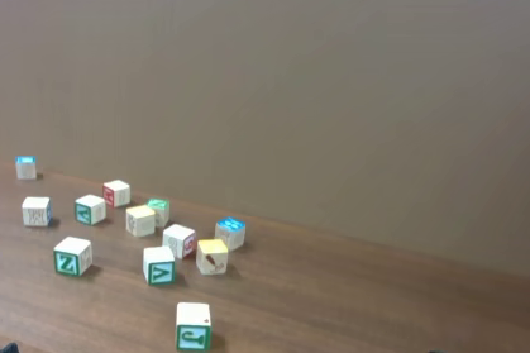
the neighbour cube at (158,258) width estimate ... 3.4 cm.
